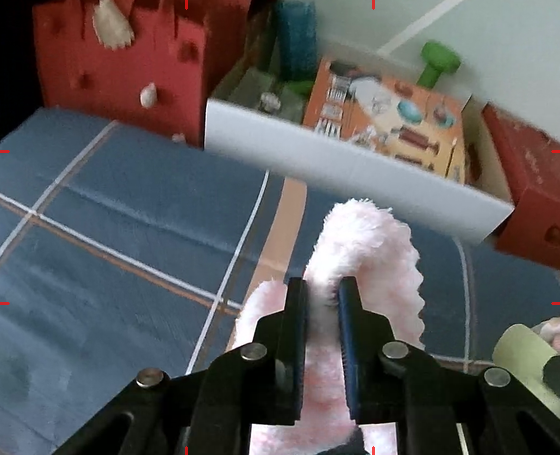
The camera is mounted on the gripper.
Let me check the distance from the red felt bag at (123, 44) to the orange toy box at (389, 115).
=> About 14.5 inches.
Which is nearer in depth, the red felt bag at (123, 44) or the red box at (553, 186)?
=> The red felt bag.
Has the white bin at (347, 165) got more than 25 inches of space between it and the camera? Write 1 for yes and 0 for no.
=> 0
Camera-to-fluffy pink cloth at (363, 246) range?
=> About 4.9 inches.
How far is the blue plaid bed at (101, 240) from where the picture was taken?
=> About 10.6 inches.
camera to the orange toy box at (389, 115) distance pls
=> About 16.8 inches.
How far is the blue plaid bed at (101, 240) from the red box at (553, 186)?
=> About 24.9 inches.
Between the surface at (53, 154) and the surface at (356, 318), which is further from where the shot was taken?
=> The surface at (53, 154).
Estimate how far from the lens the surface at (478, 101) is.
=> About 21.9 inches.
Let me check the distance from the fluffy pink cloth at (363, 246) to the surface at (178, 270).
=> About 7.6 inches.
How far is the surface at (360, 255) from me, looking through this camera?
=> About 4.8 inches.
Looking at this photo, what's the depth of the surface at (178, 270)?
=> About 10.7 inches.
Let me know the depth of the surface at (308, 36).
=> About 19.8 inches.
